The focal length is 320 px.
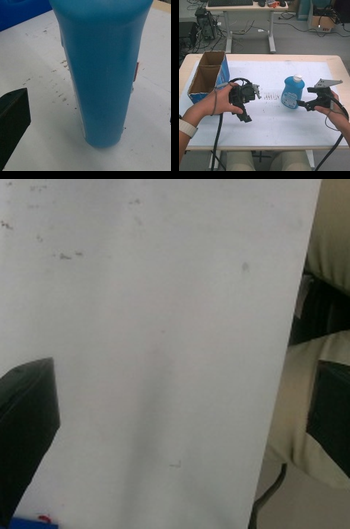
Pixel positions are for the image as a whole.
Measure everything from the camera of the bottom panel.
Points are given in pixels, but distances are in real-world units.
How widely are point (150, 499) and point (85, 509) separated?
0.157 feet

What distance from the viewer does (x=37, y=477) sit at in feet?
0.71

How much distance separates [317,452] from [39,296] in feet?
1.08

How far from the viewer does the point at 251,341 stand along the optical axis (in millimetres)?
224

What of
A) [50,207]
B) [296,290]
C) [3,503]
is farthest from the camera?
[296,290]

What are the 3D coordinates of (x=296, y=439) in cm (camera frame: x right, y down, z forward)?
(13.7, 9.6, 36.7)

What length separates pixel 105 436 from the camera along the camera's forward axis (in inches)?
8.63

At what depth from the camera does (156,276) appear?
215 mm

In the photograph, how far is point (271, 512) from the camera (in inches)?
25.93

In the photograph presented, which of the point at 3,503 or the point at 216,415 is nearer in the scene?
the point at 3,503

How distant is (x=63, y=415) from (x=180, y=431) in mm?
83

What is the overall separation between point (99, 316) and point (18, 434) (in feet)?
0.49

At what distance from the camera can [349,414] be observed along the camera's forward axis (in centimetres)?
8.1

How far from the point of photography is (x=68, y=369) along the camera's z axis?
214 millimetres

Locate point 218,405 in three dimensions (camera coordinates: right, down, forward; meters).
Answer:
(0.030, 0.036, 0.225)

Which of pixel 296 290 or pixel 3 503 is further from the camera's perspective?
pixel 296 290

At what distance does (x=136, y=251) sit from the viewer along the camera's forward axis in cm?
21.3

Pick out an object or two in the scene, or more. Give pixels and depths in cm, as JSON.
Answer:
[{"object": "table", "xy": [271, 398], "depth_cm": 22.8}]
